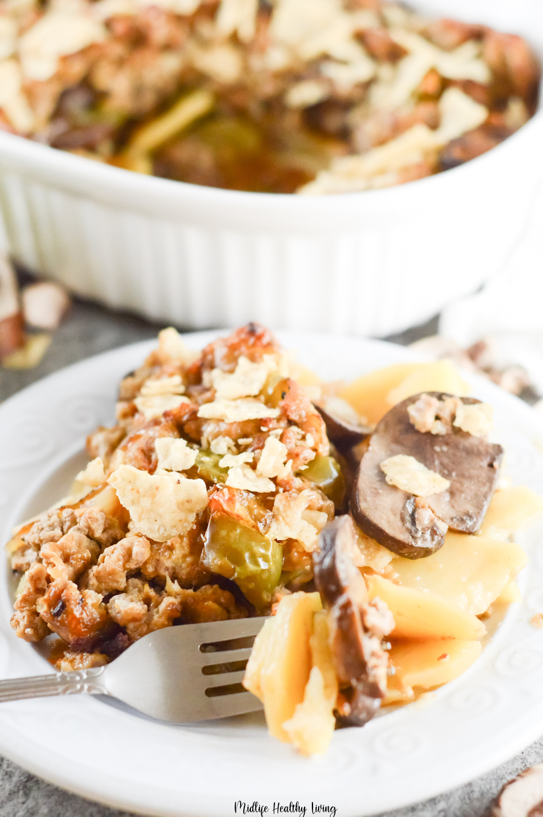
the sliced mushroom at 352,622 maximum length (cm): 4.3
straight-line distance the white chip fragment at 159,501 to the sliced potato at 288,660 (cm): 5.1
the sliced mushroom at 352,622_width (cm): 1.3
camera range to the white chip fragment at 159,501 (cm): 28.3
the sliced mushroom at 352,622 camera depth (cm): 25.0
